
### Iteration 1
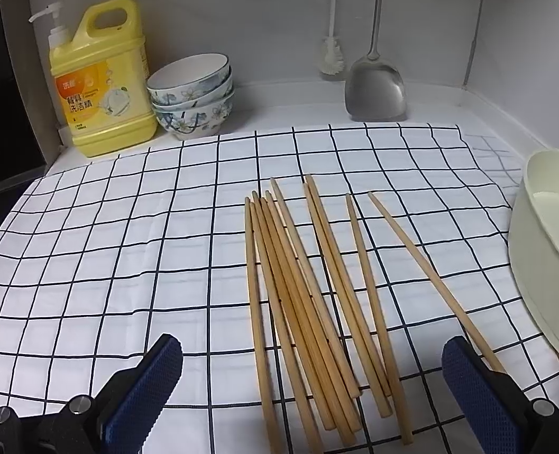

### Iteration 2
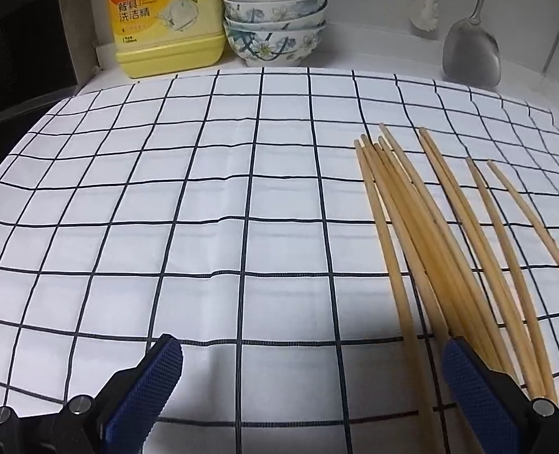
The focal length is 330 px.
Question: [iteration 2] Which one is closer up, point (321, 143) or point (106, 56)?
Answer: point (321, 143)

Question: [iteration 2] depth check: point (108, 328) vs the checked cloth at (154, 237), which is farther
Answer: the checked cloth at (154, 237)

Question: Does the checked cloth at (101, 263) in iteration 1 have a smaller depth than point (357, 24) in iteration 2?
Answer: yes

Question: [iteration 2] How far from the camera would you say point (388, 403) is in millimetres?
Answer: about 125 millimetres

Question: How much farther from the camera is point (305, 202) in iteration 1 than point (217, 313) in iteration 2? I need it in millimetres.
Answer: 161 millimetres

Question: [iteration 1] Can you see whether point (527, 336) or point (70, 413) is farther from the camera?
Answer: point (527, 336)

